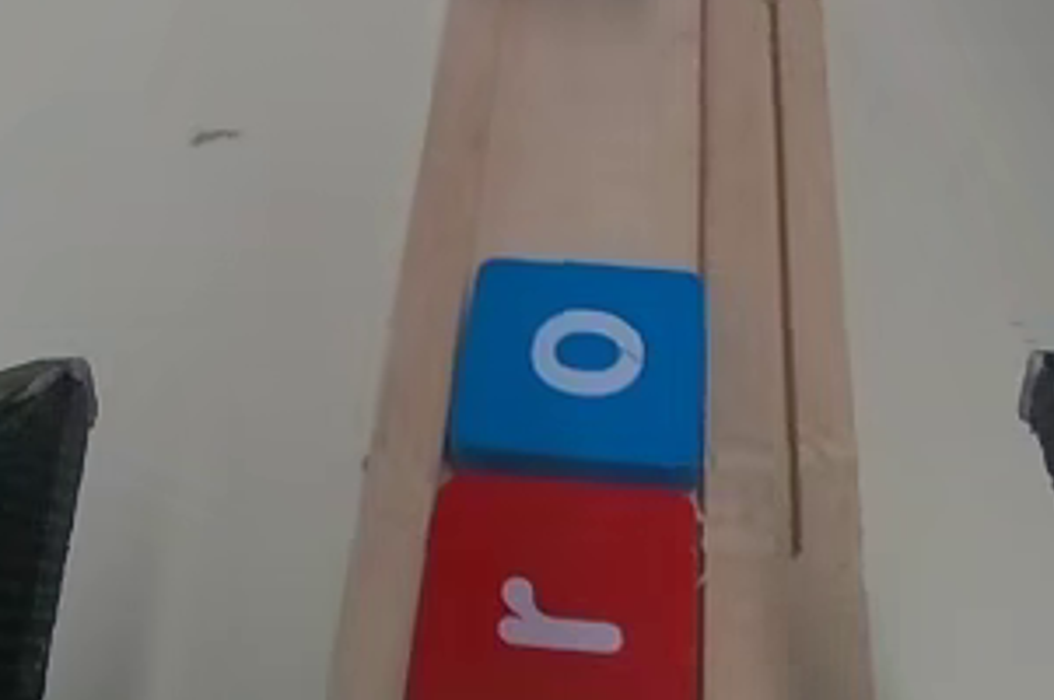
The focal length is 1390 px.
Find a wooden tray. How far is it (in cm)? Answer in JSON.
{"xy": [628, 113], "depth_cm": 20.9}
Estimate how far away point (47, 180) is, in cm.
21.4
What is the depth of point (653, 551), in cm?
15.5
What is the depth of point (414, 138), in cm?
21.4
